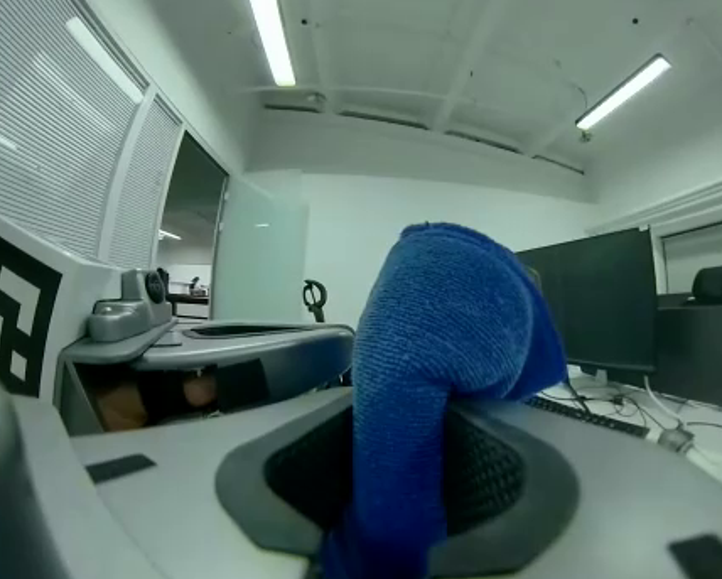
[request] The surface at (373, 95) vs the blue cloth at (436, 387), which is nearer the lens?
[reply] The blue cloth at (436, 387) is nearer.
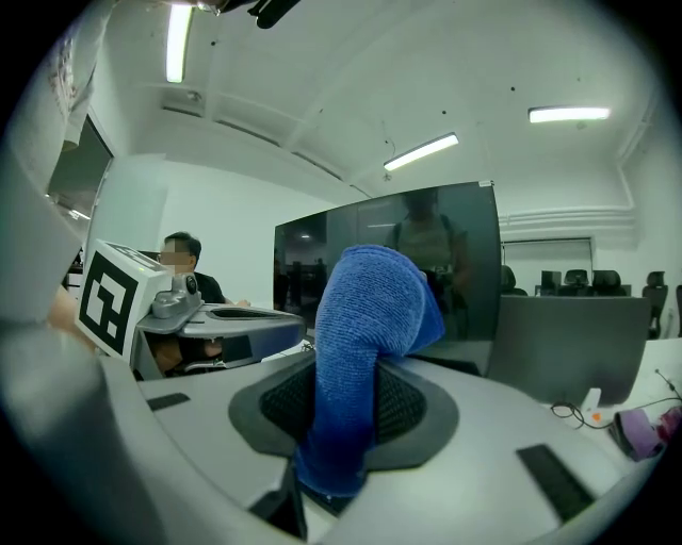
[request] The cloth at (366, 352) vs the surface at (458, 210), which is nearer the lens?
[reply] The cloth at (366, 352) is nearer.
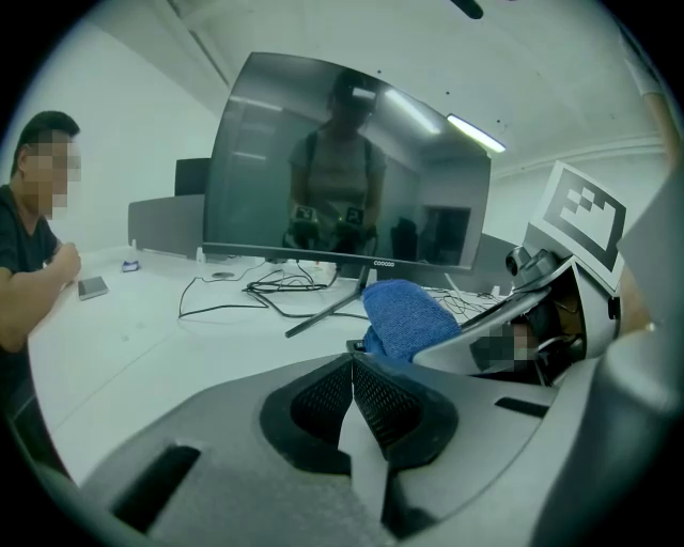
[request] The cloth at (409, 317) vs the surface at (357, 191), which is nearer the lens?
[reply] The cloth at (409, 317) is nearer.
